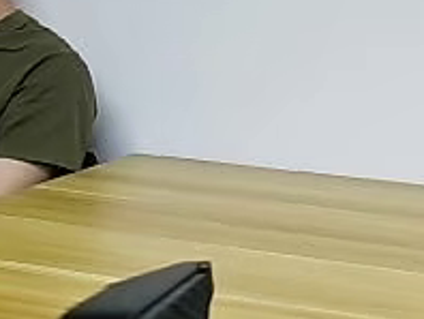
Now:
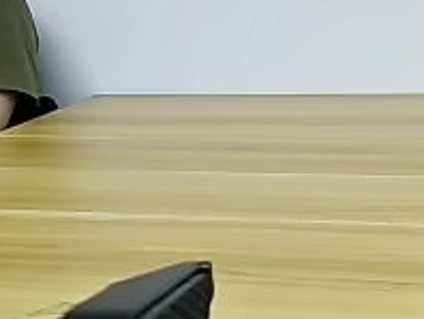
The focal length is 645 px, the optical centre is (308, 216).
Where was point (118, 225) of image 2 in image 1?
hidden
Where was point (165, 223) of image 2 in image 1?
hidden
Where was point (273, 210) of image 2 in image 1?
[303, 297]
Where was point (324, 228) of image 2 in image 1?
out of view
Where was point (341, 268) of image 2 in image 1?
out of view
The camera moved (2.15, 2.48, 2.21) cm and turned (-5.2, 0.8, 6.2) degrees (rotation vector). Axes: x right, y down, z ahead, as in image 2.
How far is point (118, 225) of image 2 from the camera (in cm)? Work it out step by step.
In image 1: hidden, so can't triangulate
Depth by eye ~ 51.3 cm
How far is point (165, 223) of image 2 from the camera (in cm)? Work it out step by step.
In image 1: hidden, so can't triangulate
Depth by eye ~ 51.5 cm
